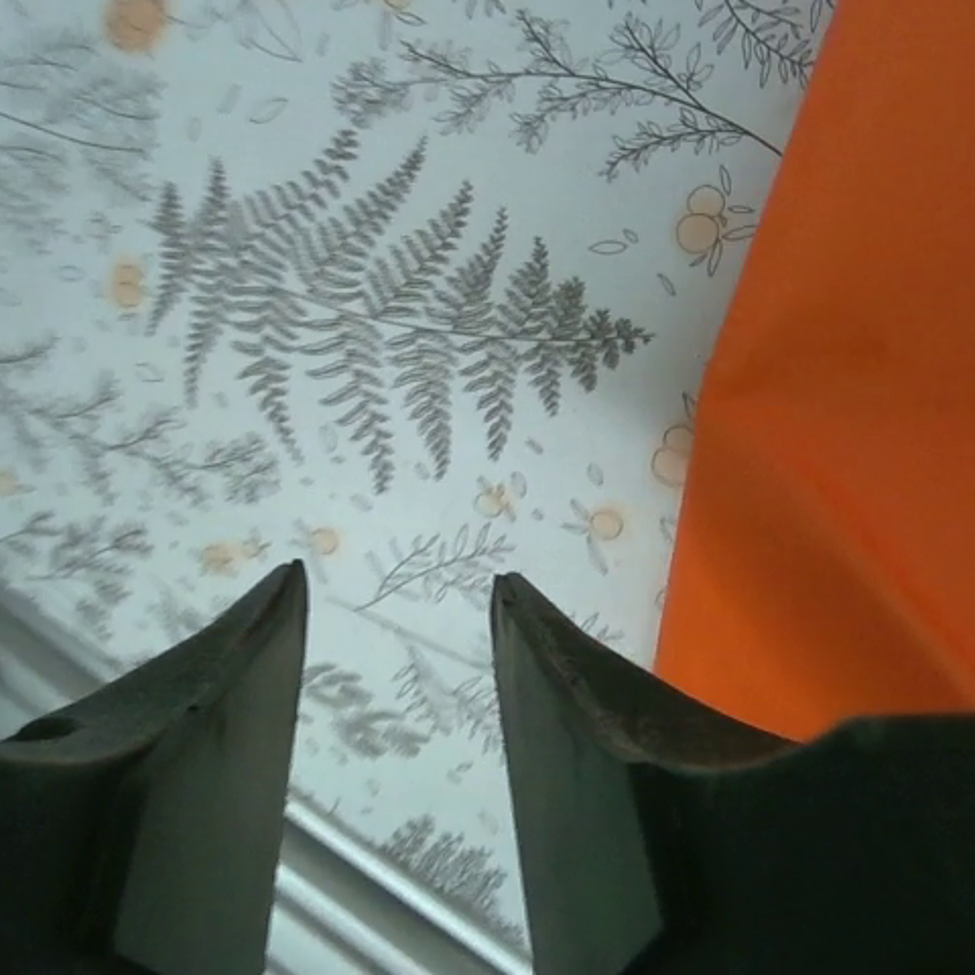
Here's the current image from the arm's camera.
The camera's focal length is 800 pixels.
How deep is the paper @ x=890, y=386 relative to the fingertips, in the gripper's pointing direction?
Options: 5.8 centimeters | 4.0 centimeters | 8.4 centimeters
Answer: 5.8 centimeters
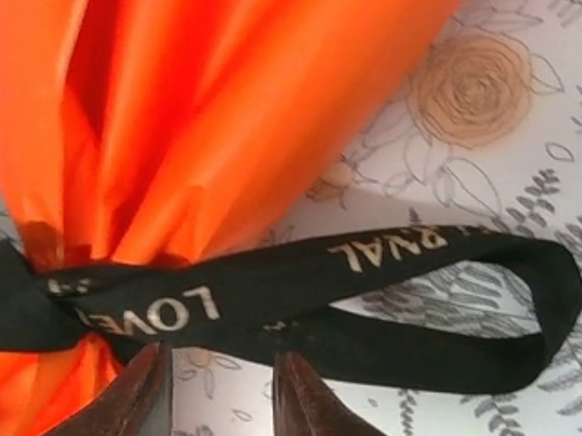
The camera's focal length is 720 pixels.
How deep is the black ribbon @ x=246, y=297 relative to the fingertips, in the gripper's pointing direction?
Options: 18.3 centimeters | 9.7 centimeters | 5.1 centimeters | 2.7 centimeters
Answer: 5.1 centimeters
